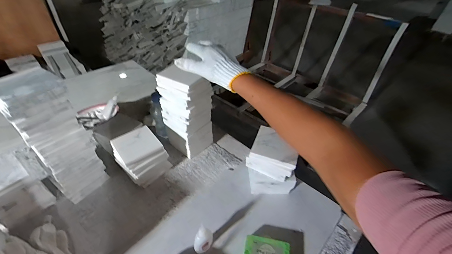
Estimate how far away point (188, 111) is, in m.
0.615
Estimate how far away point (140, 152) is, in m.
0.582
